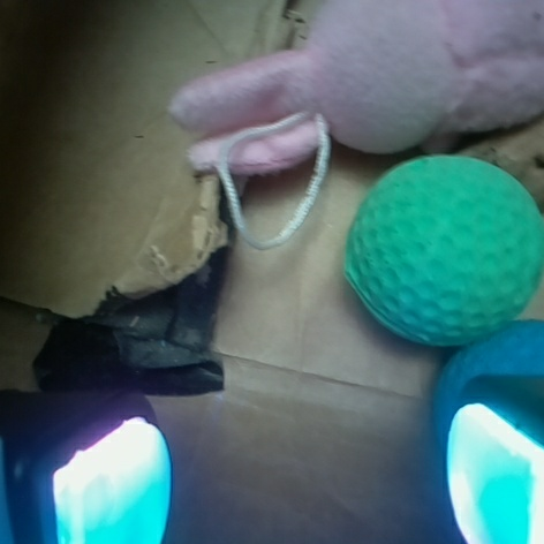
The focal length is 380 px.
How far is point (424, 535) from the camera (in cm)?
9.0
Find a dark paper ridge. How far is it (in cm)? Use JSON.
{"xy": [172, 329], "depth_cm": 9.4}
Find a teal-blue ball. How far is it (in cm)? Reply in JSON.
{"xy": [523, 357], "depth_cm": 7.5}
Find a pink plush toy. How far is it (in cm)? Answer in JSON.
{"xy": [420, 65], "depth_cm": 6.9}
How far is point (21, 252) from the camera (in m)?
0.107
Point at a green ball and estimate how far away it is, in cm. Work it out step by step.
Position in the image: (446, 251)
Endpoints: (403, 336), (490, 163)
Apparent size = sqrt((490 - 403)^2 + (336 - 163)^2) = 194 px
True size: about 3.8 cm
Distance from the camera = focal length * true size / apparent size = 380 * 3.8 / 194 = 7.4 cm
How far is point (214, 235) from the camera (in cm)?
7.7
